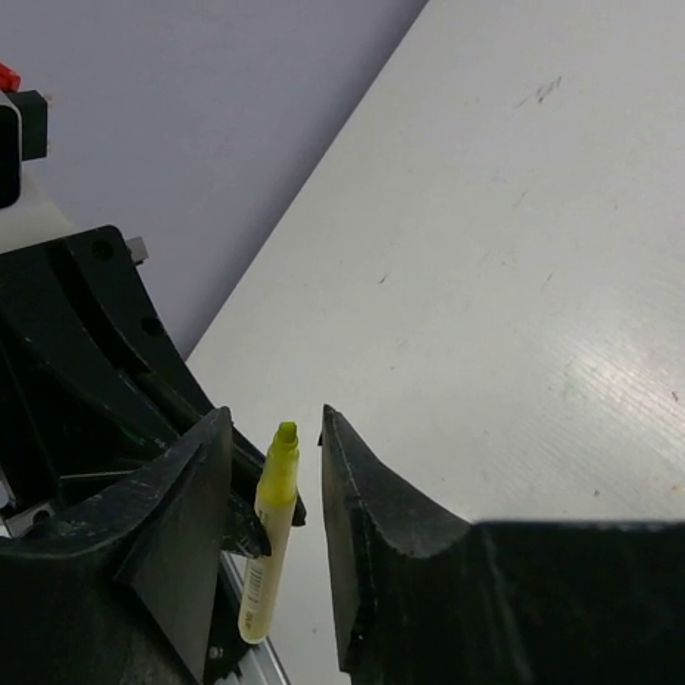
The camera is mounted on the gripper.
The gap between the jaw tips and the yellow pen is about 2 centimeters.
